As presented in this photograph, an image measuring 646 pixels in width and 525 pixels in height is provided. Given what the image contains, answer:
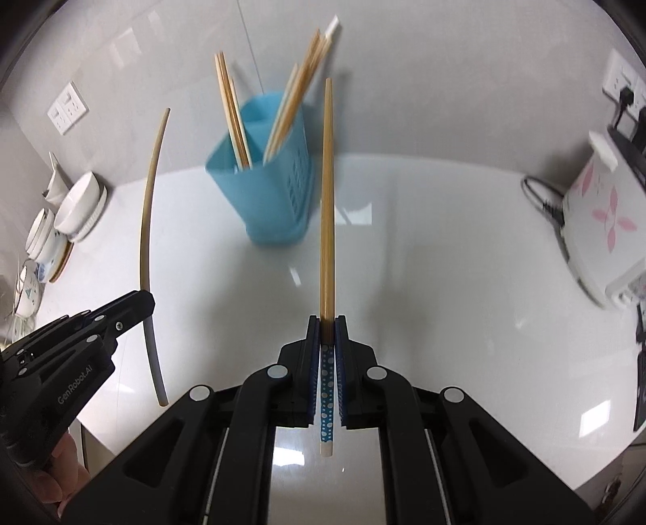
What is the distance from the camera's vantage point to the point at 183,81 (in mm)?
243

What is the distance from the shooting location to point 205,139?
0.35m

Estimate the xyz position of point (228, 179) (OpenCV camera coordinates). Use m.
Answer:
(-0.092, -0.078, 0.204)

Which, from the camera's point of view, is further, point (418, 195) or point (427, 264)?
point (418, 195)

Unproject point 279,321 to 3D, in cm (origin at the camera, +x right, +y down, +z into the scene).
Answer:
(-5.7, 6.3, 27.1)

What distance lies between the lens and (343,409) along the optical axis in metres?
0.07

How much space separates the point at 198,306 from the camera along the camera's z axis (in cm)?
28.7

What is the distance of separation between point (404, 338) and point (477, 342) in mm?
89

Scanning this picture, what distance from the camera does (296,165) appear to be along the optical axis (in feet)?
0.87

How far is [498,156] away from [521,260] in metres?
0.18

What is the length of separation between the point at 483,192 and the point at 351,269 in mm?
250

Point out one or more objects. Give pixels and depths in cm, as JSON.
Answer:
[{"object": "blue-dotted chopstick", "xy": [327, 193], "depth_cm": 13.4}, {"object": "blue holder", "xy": [266, 193], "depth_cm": 22.8}]

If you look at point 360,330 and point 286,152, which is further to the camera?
point 360,330

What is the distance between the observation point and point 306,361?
89 mm

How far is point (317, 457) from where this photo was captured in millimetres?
198

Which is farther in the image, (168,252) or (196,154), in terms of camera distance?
(196,154)

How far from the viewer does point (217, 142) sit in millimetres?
360

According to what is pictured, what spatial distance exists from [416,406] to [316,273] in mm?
238
